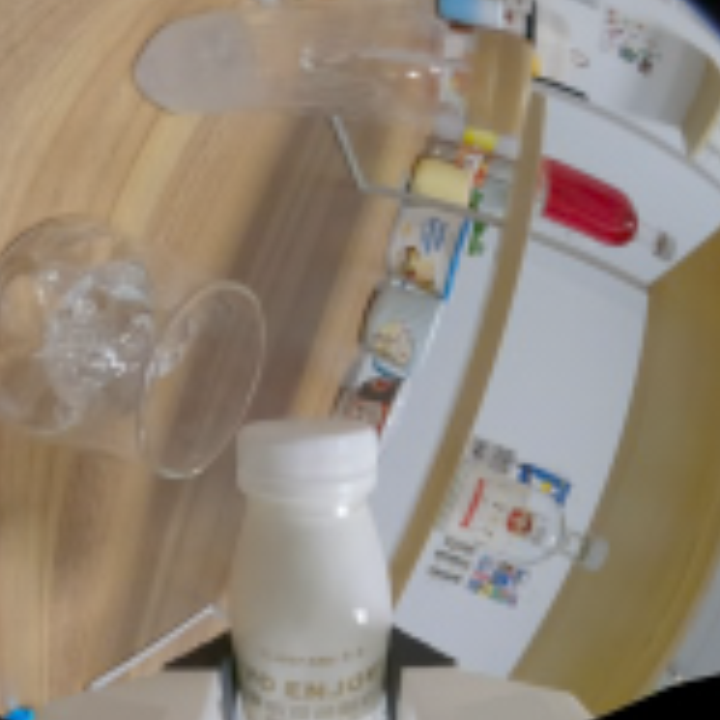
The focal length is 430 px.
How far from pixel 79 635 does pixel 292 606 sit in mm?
210

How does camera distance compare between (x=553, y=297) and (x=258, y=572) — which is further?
(x=553, y=297)

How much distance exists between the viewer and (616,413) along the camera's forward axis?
184.2 centimetres

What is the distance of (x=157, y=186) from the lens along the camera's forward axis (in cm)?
16.6

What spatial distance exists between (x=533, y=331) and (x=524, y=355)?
0.443 feet

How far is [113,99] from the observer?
0.396 ft

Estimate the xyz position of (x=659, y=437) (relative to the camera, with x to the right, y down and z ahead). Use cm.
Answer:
(23.5, 4.6, 26.0)

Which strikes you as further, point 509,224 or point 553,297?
point 553,297

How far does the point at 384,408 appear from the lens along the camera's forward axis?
560 mm

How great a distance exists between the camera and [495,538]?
17.9 cm

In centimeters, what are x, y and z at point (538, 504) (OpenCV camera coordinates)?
(8.8, 6.5, 18.2)

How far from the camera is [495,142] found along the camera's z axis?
647mm

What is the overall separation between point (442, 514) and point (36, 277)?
18.8cm

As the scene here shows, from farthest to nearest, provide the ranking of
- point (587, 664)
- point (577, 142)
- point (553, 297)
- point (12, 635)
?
point (553, 297) → point (577, 142) → point (587, 664) → point (12, 635)

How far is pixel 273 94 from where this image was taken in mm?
119

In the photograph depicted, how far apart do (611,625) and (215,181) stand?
1.214 feet

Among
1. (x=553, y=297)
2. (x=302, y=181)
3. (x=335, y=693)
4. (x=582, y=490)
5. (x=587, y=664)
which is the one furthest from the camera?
(x=553, y=297)

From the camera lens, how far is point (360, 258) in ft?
1.65

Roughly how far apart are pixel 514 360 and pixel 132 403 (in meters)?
2.05

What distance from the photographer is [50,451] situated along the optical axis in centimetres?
14.4

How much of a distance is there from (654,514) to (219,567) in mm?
398

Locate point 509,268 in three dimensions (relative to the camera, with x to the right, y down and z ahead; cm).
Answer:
(6.8, -4.3, 18.1)

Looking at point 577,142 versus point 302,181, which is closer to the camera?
point 302,181
